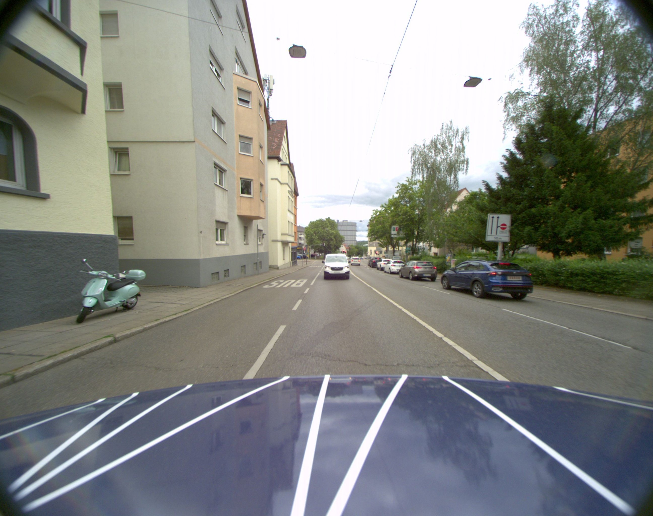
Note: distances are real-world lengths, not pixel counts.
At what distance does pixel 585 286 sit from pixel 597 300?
0.60m

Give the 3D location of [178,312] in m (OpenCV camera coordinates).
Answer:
(-4.66, 1.61, 7.17)

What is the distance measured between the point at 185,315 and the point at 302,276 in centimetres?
1354

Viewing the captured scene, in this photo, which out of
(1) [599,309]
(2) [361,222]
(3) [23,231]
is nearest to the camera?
(3) [23,231]

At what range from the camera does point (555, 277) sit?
10.5 metres

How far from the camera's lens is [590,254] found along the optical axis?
35.7 feet

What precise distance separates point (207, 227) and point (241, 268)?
5.31 meters

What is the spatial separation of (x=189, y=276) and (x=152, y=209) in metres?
3.55

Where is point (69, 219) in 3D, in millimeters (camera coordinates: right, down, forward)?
(-6389, -1011, 5665)

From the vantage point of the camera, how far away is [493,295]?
834cm

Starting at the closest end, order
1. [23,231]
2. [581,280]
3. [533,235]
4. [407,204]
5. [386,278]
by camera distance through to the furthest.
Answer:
1. [23,231]
2. [581,280]
3. [533,235]
4. [386,278]
5. [407,204]

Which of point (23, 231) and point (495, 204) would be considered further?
point (495, 204)

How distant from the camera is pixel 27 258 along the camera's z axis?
15.8 feet

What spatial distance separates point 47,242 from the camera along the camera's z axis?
514 centimetres

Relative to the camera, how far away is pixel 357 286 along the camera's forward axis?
13766mm

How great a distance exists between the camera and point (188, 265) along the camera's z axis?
11.0 m

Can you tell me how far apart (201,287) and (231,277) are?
8.49 ft

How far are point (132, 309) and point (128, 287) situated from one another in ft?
2.19

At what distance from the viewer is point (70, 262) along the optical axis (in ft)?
18.4

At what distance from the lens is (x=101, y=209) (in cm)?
647

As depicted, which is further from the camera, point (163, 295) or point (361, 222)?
point (361, 222)

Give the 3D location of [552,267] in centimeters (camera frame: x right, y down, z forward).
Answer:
(1071, 34, 1095)
